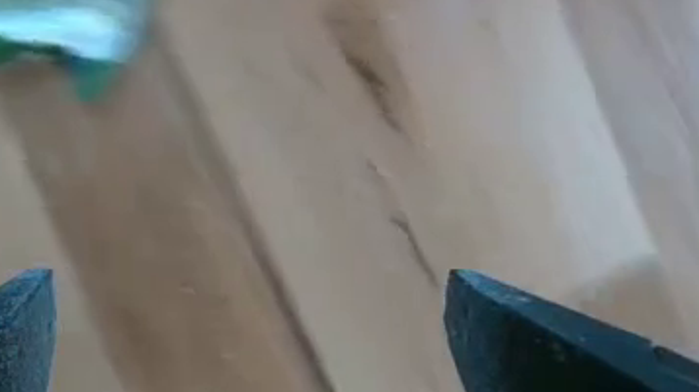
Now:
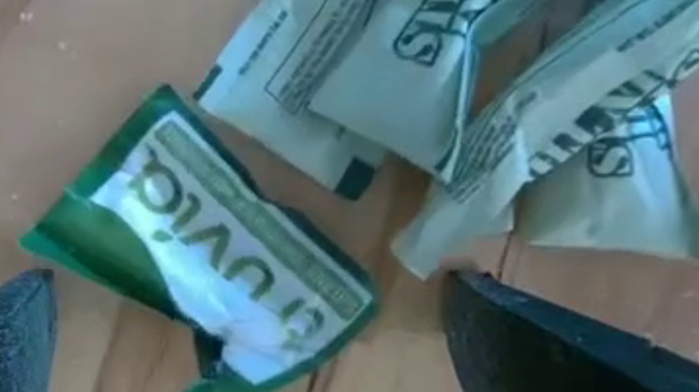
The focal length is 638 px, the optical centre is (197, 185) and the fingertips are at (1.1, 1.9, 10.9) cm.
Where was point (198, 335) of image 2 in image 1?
[53, 55]
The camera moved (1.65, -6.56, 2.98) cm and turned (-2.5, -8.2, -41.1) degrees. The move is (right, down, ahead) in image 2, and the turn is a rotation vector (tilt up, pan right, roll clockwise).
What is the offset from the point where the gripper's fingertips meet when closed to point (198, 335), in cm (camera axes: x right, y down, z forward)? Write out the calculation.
In image 1: (53, 55)
Lens distortion: small
Without the rotation = (53, 55) rotated by (2.5, 8.2, 41.1) degrees = (268, -2)
Disparity in y = -2 - 335 = -337 px
Pixels from centre = -2 - 185 = -187 px
Depth = (focal length * move down - pixels from centre * move ahead) / disparity = (638 * (-6.56) - (-187) * 2.98) / (-337) = (-4185.28 - (-557.26)) / (-337) = -3628.02 / (-337) = 10.8 cm
Right of the camera = (x - centre x) * depth / focal length = (198 - 197) * 10.8 / 638 = 0.0 cm
Down from the camera = (y - centre y) * depth / focal length = (335 - 185) * 10.8 / 638 = 2.5 cm
Offset = (right, down, depth) - fingertips = (0.0, 2.5, 10.8) - (1.1, 1.9, 10.9) = (-1.1, 0.6, -0.1) cm
Between the fingers? yes
